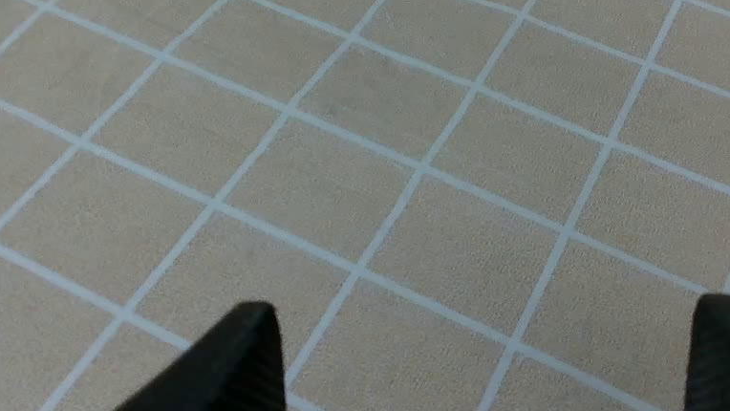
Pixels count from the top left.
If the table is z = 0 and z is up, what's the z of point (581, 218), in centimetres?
0.0 cm

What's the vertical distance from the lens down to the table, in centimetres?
21.7 cm

